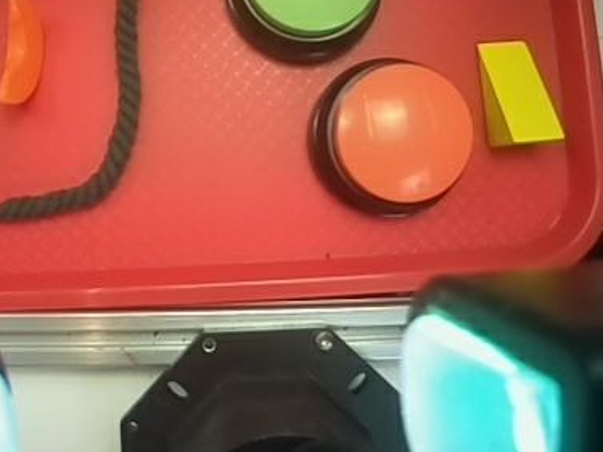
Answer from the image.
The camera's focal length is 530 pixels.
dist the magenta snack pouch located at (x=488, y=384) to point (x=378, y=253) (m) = can't see any magenta snack pouch
distance from camera to point (x=86, y=148) (m) = 0.30
camera depth of the red plastic tray located at (x=211, y=251) (m) = 0.32
distance between point (x=428, y=189) and point (x=145, y=365) (m) = 0.19
